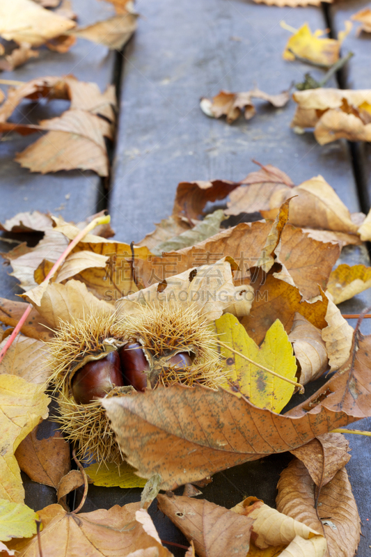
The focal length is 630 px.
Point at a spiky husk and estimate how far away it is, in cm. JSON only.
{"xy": [156, 347], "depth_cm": 28.8}
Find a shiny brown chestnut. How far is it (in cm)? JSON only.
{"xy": [97, 379], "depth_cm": 28.0}
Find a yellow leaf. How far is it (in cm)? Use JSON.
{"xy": [263, 356], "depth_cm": 29.9}
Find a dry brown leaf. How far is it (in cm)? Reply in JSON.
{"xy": [191, 290], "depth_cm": 31.4}
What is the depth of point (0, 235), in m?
0.415
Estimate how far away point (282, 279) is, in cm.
32.3
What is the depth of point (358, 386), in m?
0.290
